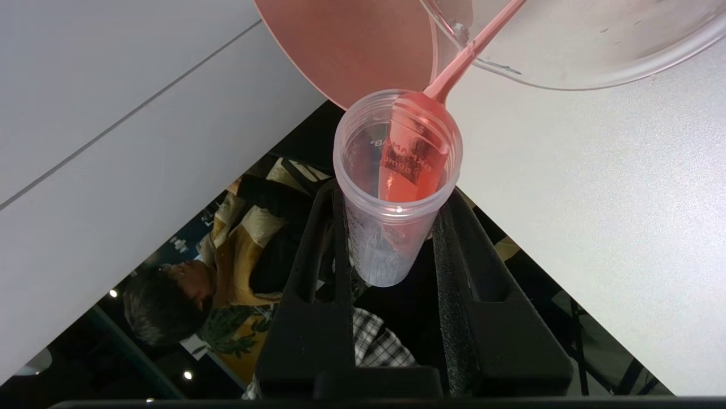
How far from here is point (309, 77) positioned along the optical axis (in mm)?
260

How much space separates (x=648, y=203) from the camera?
8.92 inches

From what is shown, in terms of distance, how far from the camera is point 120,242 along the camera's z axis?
496 mm

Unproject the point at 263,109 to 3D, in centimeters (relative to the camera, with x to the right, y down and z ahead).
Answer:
(-14.6, -14.0, 55.8)

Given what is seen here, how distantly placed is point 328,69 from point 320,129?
0.815 m

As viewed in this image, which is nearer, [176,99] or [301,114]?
[176,99]

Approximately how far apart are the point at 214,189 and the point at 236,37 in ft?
1.049

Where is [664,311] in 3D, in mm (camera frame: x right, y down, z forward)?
(241, 87, 286)

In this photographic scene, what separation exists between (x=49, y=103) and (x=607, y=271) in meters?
0.452

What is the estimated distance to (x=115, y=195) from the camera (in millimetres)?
407

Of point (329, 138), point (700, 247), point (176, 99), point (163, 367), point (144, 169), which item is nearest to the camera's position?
point (700, 247)

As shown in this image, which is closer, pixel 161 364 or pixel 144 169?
pixel 144 169

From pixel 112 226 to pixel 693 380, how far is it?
0.630m

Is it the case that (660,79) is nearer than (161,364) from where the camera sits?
Yes

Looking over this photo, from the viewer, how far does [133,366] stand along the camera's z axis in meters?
3.228

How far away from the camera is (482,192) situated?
0.353 meters

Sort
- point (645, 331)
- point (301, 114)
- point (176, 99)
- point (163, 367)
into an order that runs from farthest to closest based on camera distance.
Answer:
point (163, 367), point (301, 114), point (176, 99), point (645, 331)

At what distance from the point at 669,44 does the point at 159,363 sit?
4.011 metres

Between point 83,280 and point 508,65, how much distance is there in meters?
0.571

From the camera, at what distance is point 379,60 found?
0.253 m

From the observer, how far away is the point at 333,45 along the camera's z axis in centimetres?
26.0

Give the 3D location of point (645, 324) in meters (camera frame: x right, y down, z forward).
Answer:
(0.249, 0.107, 0.315)

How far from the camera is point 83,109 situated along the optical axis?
0.950ft
